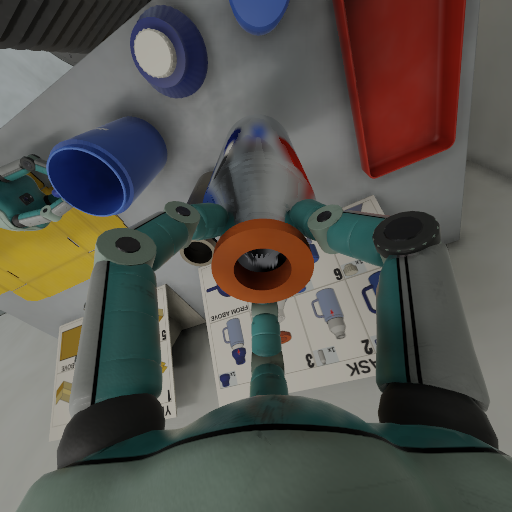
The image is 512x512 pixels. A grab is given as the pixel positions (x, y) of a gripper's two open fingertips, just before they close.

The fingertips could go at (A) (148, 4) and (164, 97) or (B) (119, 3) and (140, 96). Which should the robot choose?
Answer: A

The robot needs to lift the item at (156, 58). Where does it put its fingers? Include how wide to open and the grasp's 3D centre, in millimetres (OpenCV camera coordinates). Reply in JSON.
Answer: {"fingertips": [[156, 3], [168, 99]], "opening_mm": 86, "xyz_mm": [-112, -242, 278]}

